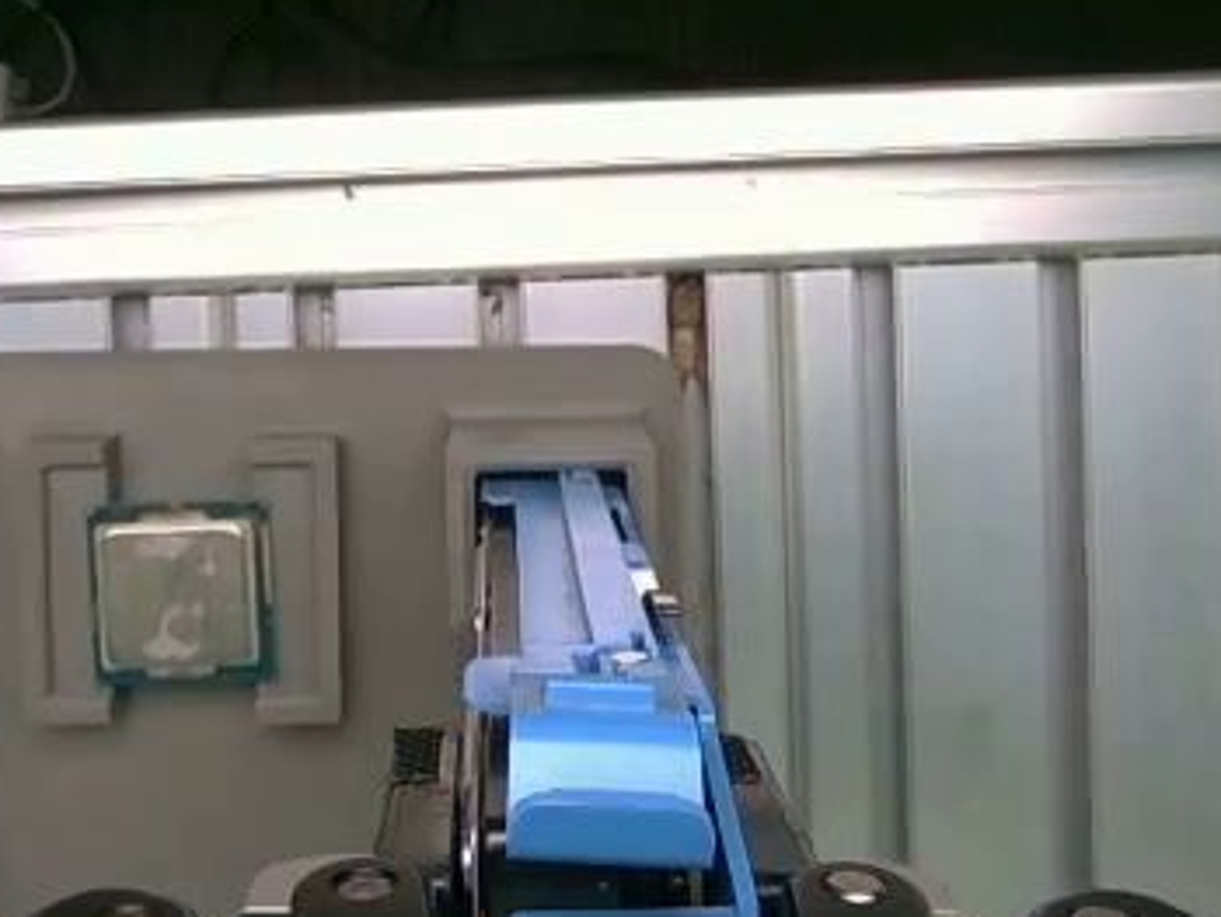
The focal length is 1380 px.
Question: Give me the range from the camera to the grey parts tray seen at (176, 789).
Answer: 294 mm

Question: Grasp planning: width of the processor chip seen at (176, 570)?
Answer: 35 mm

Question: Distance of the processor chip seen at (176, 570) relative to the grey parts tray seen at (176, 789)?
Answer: 52 mm

